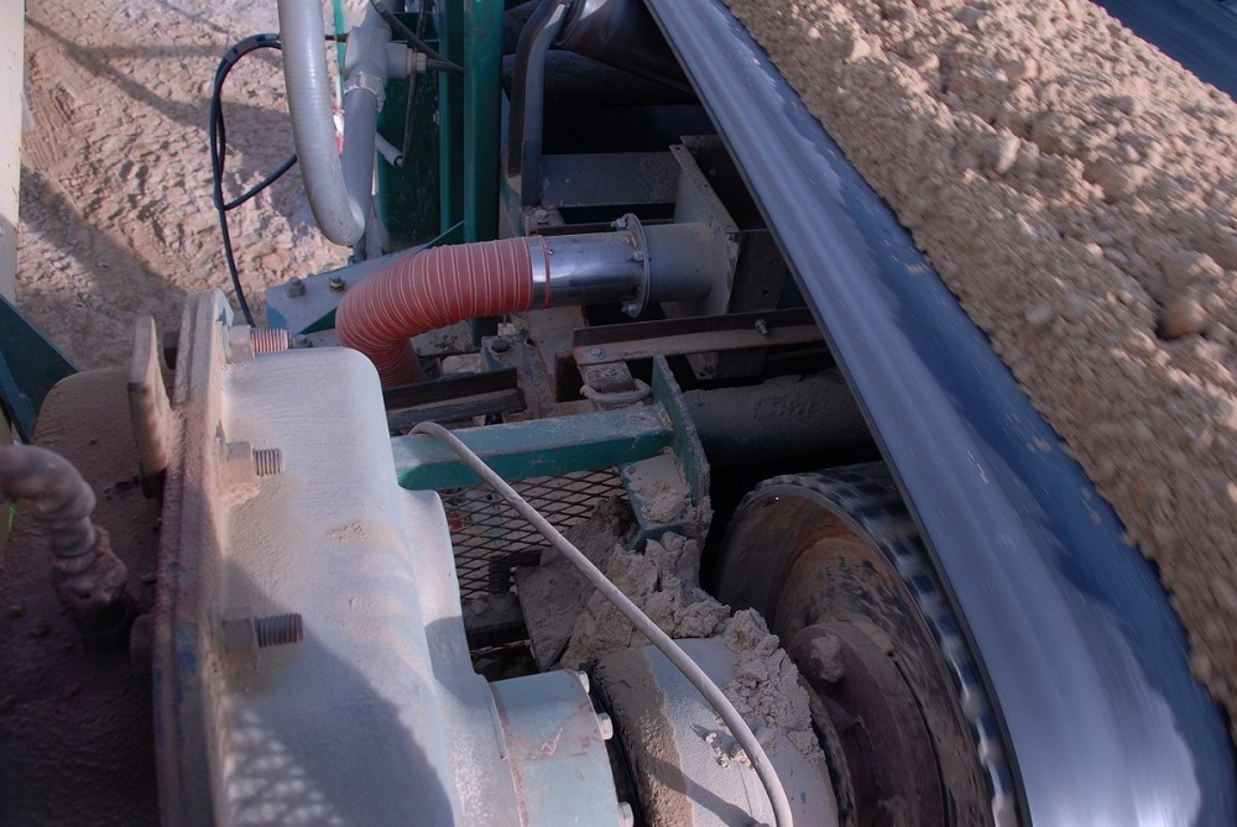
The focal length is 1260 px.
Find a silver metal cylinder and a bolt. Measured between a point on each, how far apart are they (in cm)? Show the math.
Silver metal cylinder: pixel (625, 266), depth ≈ 180.6 cm
Bolt: pixel (260, 629), depth ≈ 99.3 cm
Gap across the image ≈ 47.9 cm
Depth gap = 180.6 - 99.3 = 81.3 cm
Distance = √(gap across the image² + depth gap²) = √(47.9² + 81.3²) = 94.4 cm
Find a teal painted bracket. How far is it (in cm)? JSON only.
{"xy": [586, 446], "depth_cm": 155.1}
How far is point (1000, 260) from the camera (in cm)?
120.5
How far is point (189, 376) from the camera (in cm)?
110.4
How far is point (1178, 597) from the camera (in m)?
1.05
